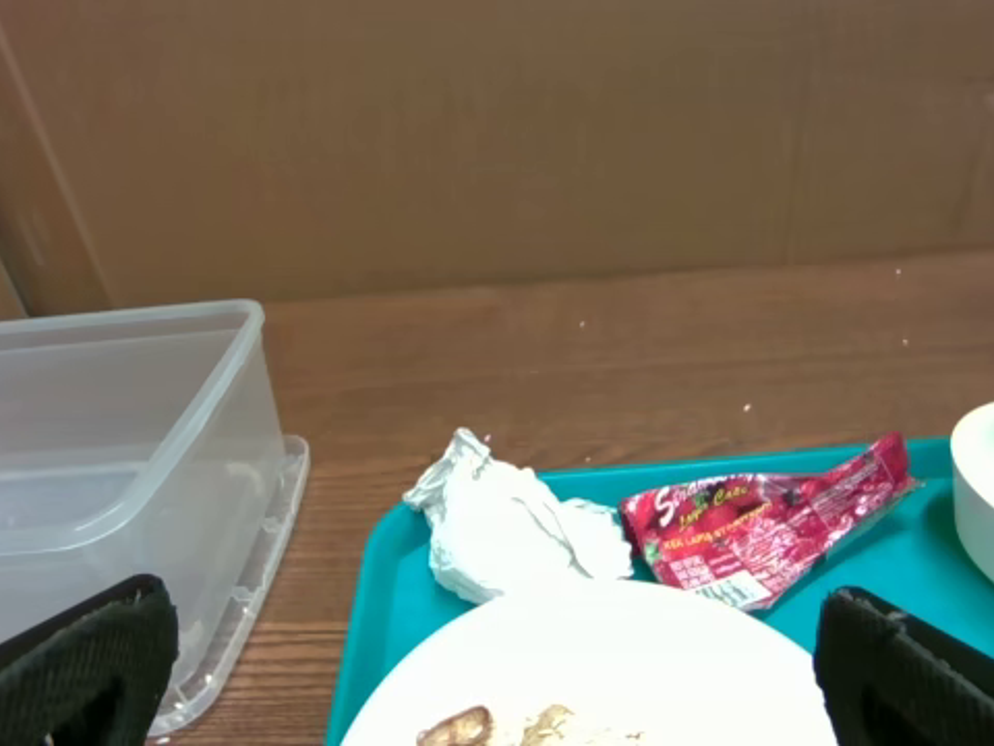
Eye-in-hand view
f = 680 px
Prompt: Compared with panning left, does panning the camera right carry more or less chance of the teal tray at [903, 560] blocking the middle of the view?
Response: More.

Prompt: Which vertical edge of the frame is the closest one to the red wrapper, left or right?
Response: Right.

Prompt: Someone who gets it wrong says the red wrapper is on which side of the gripper in the camera view, left or right?
Response: Left.

